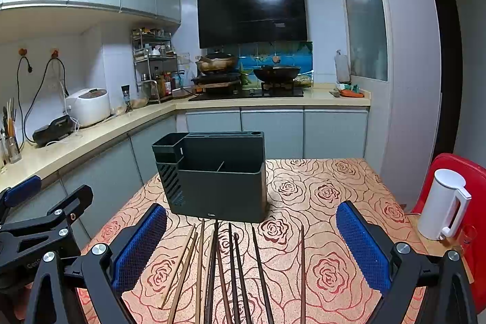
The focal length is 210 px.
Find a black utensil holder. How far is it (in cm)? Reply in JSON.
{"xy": [218, 185], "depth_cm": 37.2}
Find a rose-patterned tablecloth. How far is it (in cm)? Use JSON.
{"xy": [325, 196], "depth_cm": 45.5}
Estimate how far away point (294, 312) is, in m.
0.208
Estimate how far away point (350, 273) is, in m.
0.251
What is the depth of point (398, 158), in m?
0.840
